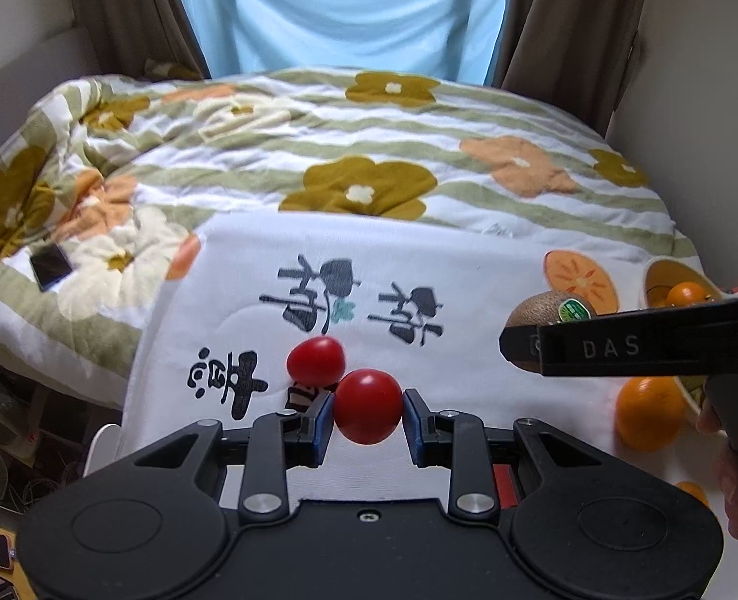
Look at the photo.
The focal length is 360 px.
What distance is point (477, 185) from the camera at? 26.2 inches
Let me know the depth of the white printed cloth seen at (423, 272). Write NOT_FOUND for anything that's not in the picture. 11.0 inches
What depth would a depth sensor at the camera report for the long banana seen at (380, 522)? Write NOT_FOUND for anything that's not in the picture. NOT_FOUND
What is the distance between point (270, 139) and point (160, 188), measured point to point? 10.8 inches
